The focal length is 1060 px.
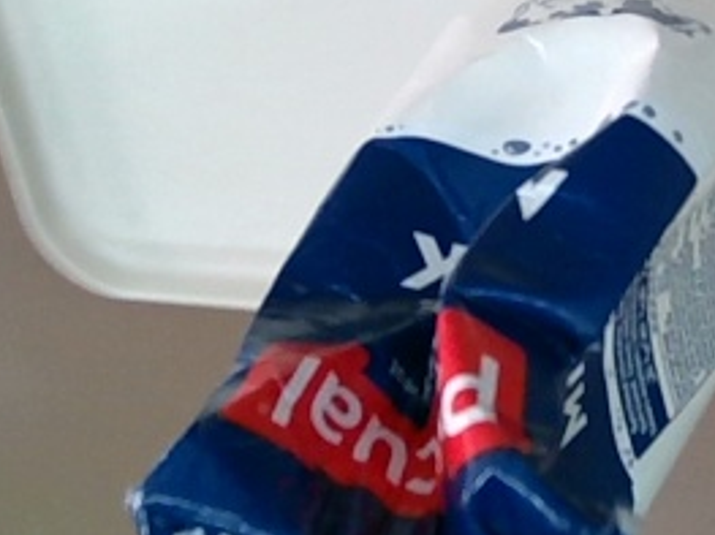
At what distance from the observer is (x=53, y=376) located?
18.07 inches

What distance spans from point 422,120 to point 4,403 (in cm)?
36.1

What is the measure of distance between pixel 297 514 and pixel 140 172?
0.949ft

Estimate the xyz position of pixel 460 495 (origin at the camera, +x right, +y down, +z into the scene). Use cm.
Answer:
(1.1, 2.3, 10.7)

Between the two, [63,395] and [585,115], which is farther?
[63,395]

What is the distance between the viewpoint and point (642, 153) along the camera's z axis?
14.9 cm

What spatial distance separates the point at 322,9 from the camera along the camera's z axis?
1.064ft

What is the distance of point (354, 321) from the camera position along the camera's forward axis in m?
0.13

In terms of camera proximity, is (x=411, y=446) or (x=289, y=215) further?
(x=289, y=215)

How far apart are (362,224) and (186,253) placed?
0.851ft

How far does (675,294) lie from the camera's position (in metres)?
0.15

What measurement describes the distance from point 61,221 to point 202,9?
11.0 cm

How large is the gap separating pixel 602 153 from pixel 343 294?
4.2 centimetres

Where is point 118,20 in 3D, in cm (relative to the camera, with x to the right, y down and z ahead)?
(-7.8, -8.2, 35.5)

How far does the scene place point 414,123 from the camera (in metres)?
0.16

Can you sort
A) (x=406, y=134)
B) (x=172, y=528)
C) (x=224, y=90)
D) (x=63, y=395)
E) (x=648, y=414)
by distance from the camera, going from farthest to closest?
(x=63, y=395) → (x=224, y=90) → (x=406, y=134) → (x=648, y=414) → (x=172, y=528)

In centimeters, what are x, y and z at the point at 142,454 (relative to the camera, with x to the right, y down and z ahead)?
(-8.6, 7.6, 46.4)

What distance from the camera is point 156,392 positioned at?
17.39 inches

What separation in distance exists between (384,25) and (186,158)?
0.307 ft

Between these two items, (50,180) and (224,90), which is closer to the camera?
(224,90)

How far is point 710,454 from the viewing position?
0.36 metres

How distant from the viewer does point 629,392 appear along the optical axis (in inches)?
5.17

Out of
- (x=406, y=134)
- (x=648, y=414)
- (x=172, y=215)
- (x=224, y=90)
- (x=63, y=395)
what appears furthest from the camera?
(x=63, y=395)
